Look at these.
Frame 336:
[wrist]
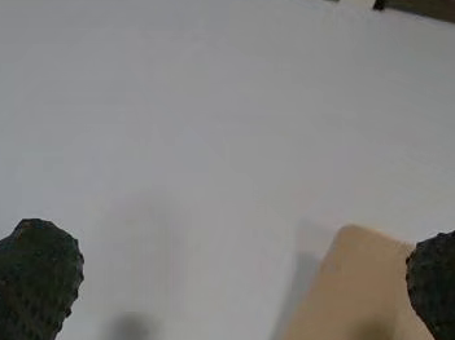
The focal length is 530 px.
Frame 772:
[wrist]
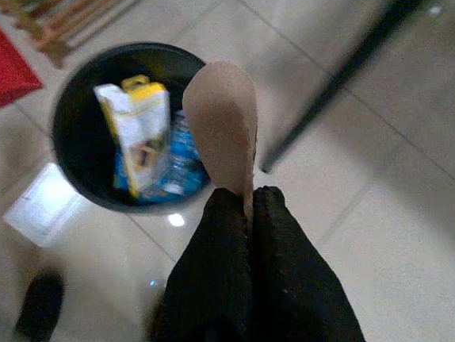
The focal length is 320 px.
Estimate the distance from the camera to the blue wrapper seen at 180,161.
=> 56.6 cm
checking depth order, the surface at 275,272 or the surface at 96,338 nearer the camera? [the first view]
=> the surface at 96,338
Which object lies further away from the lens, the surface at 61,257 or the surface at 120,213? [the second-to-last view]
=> the surface at 120,213
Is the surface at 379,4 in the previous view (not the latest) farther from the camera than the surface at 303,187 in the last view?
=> yes
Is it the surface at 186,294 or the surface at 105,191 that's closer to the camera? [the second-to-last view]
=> the surface at 186,294
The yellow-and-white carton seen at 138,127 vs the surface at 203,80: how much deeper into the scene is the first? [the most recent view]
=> 43.3 cm
